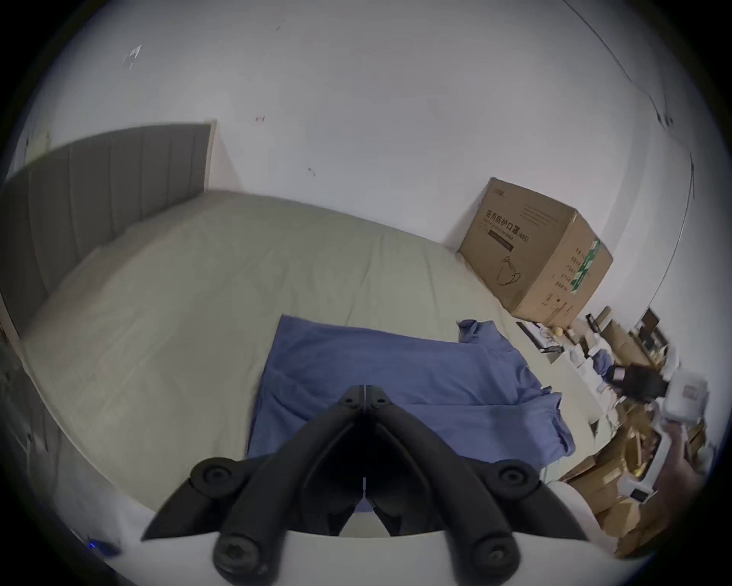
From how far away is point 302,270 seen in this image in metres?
0.532

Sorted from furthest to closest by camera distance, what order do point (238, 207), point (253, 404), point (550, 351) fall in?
point (238, 207)
point (550, 351)
point (253, 404)

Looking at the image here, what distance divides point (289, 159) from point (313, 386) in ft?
3.451

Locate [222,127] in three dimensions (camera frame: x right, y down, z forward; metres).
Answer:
(-0.743, -0.858, 0.727)

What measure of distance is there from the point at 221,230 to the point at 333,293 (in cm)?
44.5

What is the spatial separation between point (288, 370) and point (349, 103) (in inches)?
43.57

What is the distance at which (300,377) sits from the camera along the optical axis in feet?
0.969

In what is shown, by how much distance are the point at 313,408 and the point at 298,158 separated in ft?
3.526

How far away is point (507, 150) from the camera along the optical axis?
87.7cm

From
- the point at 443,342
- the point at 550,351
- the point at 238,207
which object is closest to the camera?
the point at 443,342

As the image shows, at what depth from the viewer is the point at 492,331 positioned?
1.702 ft

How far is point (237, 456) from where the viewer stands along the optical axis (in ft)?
0.593

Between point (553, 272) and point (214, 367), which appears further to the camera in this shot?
point (553, 272)

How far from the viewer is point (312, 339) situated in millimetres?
358

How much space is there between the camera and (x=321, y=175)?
38.05 inches

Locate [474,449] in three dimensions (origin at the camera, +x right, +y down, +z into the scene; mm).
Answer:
(169, 243, 254)

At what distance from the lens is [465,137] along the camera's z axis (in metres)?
0.859

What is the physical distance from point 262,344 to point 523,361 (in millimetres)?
602

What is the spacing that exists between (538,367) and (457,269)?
1.823ft

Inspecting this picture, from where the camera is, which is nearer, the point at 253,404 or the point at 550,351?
the point at 253,404

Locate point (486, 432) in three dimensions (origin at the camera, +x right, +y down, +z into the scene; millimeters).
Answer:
(205, 237, 284)

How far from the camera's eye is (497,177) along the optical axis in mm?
984
